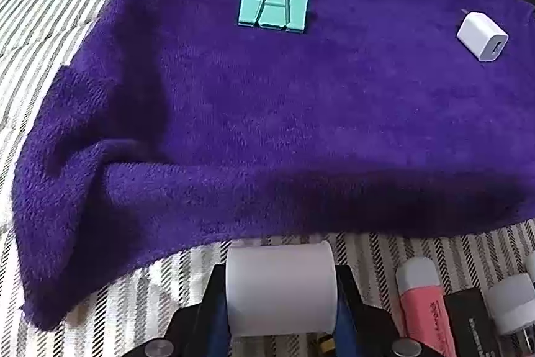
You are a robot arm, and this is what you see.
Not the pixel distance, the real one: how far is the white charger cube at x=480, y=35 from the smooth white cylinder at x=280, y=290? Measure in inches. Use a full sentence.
A string stretched from the white charger cube at x=480, y=35 to the smooth white cylinder at x=280, y=290 would measure 9.6 inches.
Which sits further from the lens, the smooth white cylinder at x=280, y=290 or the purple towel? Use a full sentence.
In this photo, of the purple towel and the smooth white cylinder at x=280, y=290, the more distant one is the purple towel.
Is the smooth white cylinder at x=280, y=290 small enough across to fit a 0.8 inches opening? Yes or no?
no
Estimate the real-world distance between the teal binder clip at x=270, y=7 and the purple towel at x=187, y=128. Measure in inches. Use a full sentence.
The straight-line distance between the teal binder clip at x=270, y=7 and the purple towel at x=187, y=128 is 4.0 inches.
